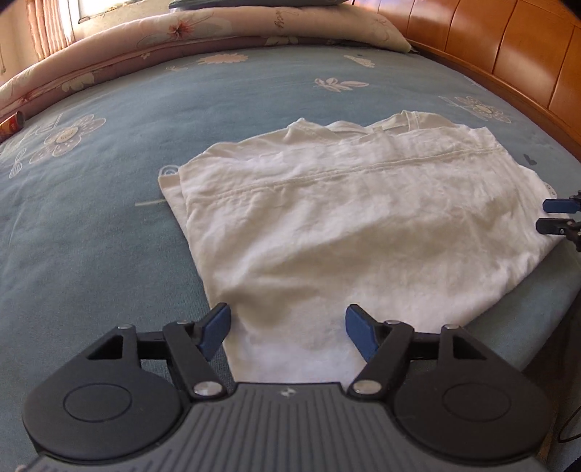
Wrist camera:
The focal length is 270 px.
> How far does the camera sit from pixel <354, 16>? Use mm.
717 millimetres.
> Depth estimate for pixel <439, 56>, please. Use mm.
775 millimetres.
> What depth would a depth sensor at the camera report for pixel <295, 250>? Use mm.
184 millimetres.
